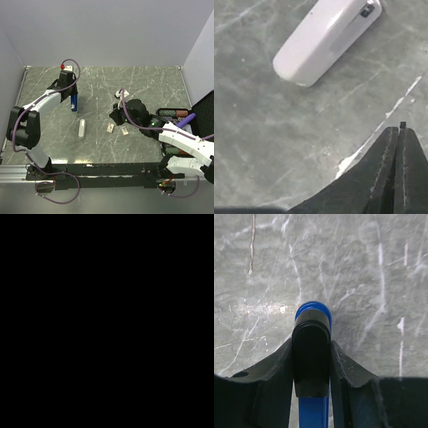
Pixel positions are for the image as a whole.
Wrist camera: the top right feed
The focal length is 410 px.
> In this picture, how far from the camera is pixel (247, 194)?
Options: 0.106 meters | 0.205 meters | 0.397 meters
0.397 meters
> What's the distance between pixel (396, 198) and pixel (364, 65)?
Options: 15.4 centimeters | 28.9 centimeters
28.9 centimeters
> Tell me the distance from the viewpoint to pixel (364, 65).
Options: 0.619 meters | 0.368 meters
0.368 meters
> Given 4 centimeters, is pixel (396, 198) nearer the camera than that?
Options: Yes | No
No
